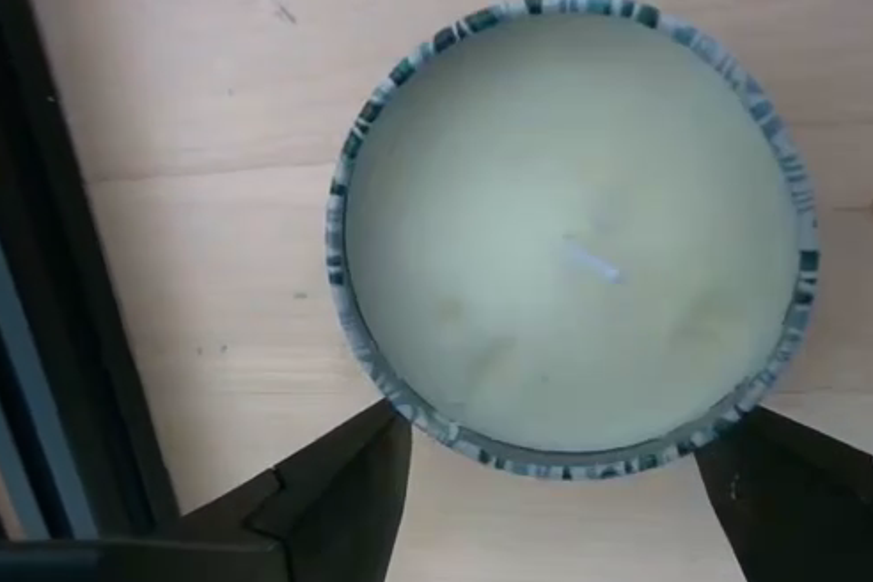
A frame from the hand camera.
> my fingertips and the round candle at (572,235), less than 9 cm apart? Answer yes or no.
yes
